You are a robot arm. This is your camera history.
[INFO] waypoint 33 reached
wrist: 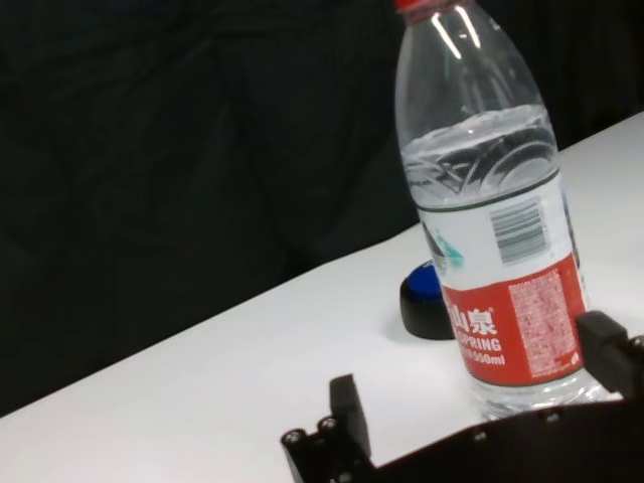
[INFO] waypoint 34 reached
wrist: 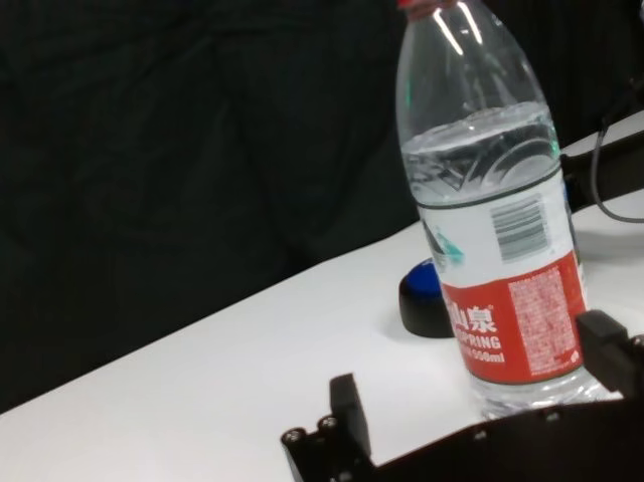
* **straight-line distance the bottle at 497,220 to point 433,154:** 38 mm
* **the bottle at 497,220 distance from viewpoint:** 249 mm
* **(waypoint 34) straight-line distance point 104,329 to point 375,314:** 259 mm
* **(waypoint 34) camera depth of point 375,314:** 483 mm
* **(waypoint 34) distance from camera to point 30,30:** 473 mm
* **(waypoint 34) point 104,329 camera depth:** 566 mm
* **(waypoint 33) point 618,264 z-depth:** 435 mm
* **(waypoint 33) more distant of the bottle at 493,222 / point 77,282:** point 77,282
